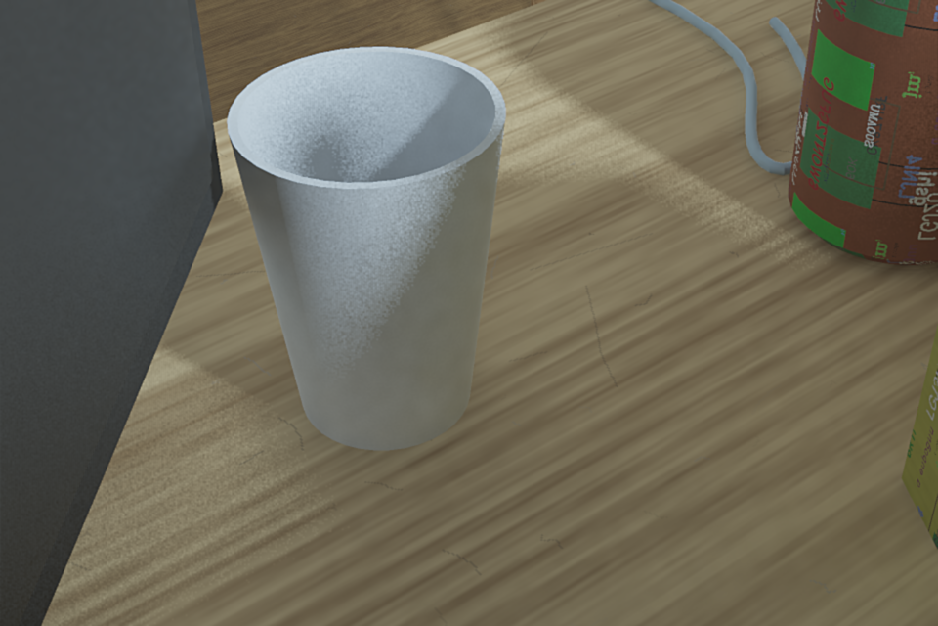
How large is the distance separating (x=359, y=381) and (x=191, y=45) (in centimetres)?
11.6

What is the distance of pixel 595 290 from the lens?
537 millimetres

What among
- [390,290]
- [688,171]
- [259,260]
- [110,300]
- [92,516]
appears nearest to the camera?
[110,300]

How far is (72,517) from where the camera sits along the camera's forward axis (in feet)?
1.062

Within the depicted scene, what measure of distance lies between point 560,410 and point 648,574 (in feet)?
0.251

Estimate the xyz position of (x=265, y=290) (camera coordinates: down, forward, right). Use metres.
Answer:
(-0.009, 0.540, -0.077)

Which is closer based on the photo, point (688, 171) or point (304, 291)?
point (304, 291)

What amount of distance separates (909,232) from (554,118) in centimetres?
17.3

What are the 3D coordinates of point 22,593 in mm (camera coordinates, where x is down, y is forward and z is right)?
(58, 296, -92)

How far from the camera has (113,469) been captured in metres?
0.466

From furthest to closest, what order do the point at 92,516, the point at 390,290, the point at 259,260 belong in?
1. the point at 259,260
2. the point at 92,516
3. the point at 390,290

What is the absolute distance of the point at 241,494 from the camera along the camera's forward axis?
0.456 m

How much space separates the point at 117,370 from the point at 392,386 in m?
0.119

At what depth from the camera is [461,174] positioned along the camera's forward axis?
0.404 metres

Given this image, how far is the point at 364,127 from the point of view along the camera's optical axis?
0.469m

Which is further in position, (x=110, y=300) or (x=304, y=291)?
(x=304, y=291)

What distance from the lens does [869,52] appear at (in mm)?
497

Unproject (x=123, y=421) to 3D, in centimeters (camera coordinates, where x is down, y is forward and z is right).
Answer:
(2.7, 35.6, -8.6)

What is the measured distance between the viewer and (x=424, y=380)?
1.484 ft

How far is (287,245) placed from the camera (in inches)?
16.46

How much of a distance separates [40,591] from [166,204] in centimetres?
11.6

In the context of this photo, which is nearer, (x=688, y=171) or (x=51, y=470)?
(x=51, y=470)

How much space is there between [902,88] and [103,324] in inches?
11.64
